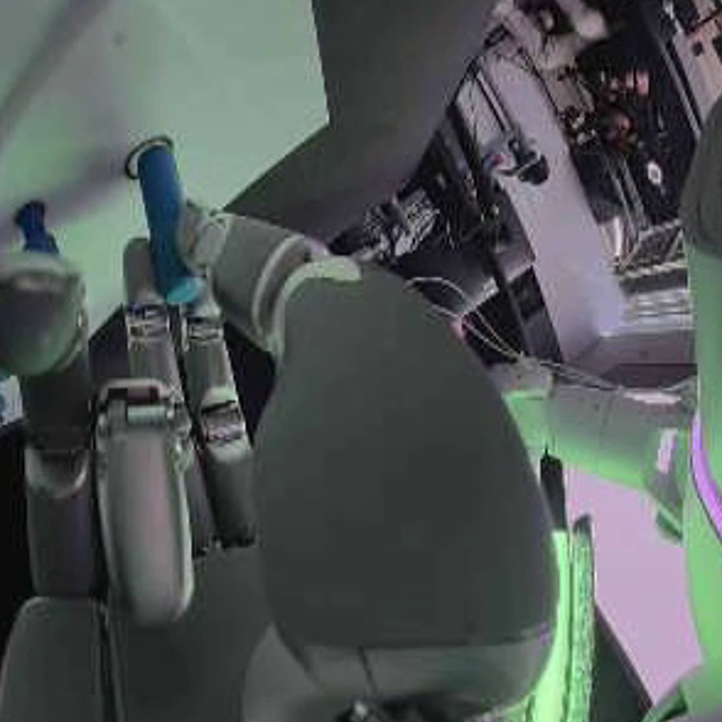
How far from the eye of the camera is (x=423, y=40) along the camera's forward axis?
18.1 cm

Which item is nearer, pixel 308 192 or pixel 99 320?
pixel 99 320

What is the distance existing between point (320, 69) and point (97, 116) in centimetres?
11.4

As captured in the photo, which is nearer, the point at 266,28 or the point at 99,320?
the point at 266,28

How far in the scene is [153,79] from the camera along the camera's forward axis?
0.258 ft

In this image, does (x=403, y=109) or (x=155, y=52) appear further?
(x=403, y=109)

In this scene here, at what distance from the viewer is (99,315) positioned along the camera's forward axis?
0.192m

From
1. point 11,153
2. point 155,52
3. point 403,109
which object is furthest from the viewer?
point 403,109

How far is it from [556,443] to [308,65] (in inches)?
19.72

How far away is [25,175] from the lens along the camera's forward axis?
0.195 ft

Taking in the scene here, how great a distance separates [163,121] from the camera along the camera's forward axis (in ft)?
0.318

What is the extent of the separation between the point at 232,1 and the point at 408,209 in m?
1.288

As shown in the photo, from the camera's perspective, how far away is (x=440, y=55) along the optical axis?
0.214m

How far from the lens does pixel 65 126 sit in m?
0.061

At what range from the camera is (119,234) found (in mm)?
131

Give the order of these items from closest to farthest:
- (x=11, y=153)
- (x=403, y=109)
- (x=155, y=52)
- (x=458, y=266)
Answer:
(x=11, y=153)
(x=155, y=52)
(x=403, y=109)
(x=458, y=266)

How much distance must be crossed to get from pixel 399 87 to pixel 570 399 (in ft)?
1.363

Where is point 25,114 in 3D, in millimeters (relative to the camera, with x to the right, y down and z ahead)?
(-87, -56, 47)

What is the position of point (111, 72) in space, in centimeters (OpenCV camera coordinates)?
(-6.9, -7.1, 6.3)

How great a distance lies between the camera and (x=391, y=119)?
0.894 feet

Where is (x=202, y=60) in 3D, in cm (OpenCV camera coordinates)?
(-5.1, -8.7, 8.9)

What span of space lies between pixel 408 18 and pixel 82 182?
18.0 centimetres

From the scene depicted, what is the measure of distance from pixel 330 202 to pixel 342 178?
0.185 ft
